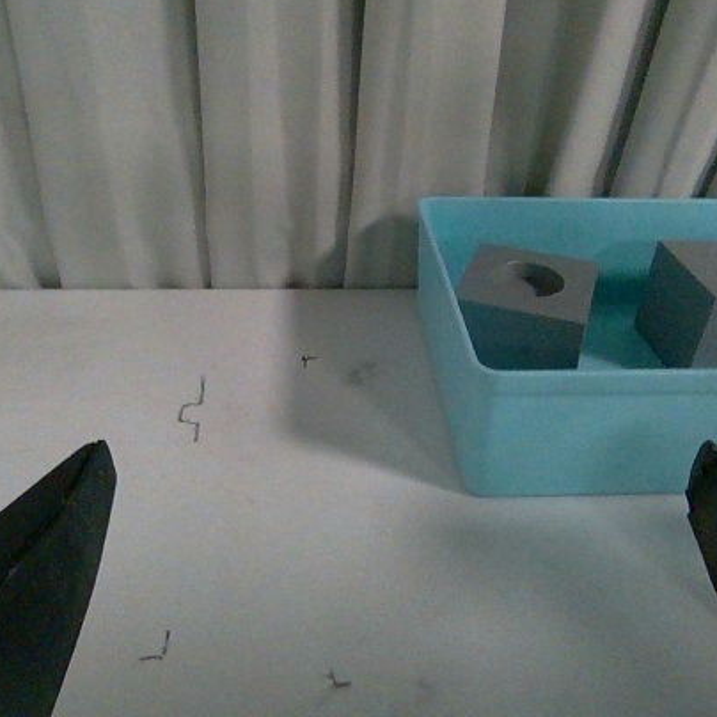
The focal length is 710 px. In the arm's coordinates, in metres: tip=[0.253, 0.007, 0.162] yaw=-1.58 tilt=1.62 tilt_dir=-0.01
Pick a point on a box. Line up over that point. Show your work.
Box: pixel (607, 425)
Going straight down, the gripper lands: below the image
Offset right in the image ~ 0.158 m
Offset up in the image ~ 0.239 m
Image right, in the arm's axes = (cos(yaw), sin(yaw)) = (cos(-1.58), sin(-1.58)) = (-0.009, -1.000)
Image up, in the arm's axes = (-sin(yaw), cos(yaw)) = (1.000, -0.009)
Move = offset right * image right + offset up * image up = 0.158 * (-0.009, -1.000) + 0.239 * (1.000, -0.009) = (0.238, -0.160) m
Goal = tip + move = (0.253, 0.007) + (0.238, -0.160) = (0.491, -0.153) m
Length of the move = sqrt(0.238**2 + (-0.160)**2) = 0.287 m
Lined up to begin with (within 0.02 m)? 0.287 >= 0.02, so no
